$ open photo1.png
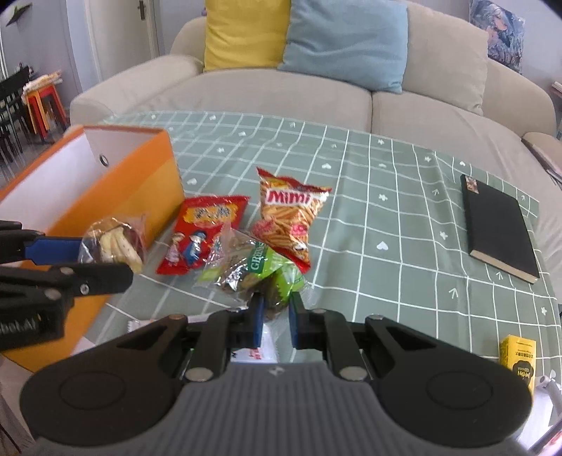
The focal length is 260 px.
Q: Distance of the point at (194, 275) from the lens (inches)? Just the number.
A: 10.8
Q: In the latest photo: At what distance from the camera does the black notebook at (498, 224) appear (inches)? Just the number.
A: 12.3
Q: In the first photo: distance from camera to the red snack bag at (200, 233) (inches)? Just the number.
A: 11.0
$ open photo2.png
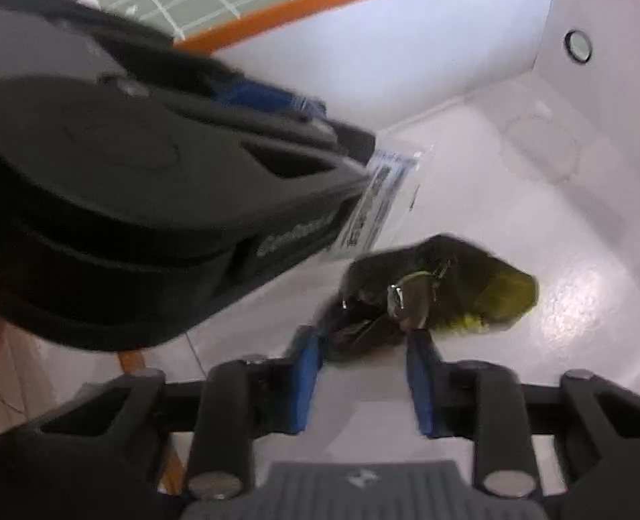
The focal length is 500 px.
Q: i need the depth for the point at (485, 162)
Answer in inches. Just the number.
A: 11.6
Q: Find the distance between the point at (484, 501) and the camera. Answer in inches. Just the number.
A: 2.1
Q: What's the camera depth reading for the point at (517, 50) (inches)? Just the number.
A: 11.8
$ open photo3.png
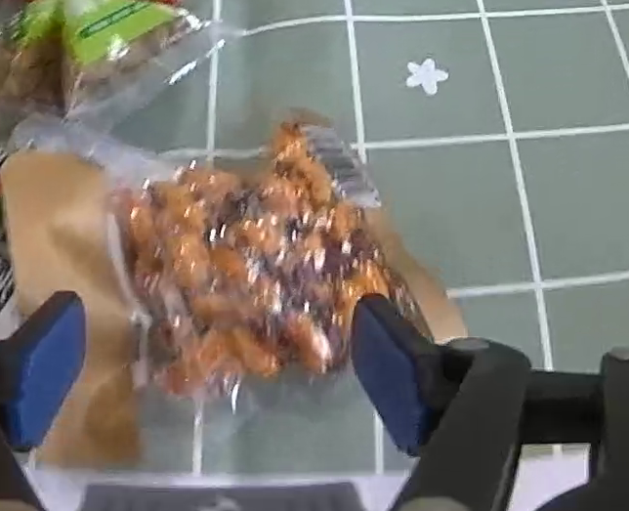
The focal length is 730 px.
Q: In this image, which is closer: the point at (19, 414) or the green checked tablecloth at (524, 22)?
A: point at (19, 414)
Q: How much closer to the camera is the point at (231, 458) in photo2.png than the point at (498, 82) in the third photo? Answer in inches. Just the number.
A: 6.5
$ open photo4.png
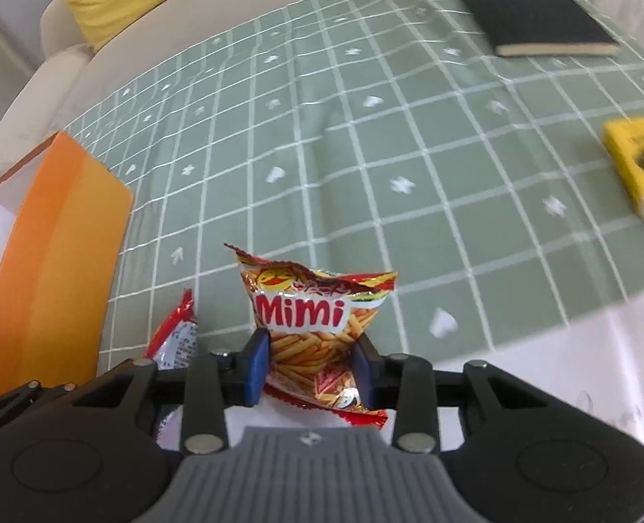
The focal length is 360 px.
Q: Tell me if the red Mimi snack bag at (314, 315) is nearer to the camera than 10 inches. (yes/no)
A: yes
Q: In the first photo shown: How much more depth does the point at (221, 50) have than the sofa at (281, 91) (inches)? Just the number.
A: 8.4
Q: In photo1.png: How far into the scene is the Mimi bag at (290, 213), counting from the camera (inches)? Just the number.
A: 10.2
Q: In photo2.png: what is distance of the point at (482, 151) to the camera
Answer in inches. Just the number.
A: 11.7
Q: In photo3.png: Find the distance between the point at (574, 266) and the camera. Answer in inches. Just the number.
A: 8.1
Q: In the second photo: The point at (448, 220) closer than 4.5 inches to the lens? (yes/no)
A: no
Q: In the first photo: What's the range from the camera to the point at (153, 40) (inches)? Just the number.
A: 81.5
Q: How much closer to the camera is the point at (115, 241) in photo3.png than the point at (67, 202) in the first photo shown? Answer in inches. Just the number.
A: 5.9
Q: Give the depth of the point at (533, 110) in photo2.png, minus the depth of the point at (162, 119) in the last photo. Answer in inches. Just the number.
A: -4.1
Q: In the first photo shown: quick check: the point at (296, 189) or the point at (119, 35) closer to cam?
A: point at (296, 189)
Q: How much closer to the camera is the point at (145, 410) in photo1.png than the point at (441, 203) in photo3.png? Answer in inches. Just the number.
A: 7.0
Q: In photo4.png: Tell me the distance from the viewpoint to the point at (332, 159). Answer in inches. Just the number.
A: 10.9
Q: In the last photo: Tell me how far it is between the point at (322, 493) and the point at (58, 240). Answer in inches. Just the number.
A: 12.0
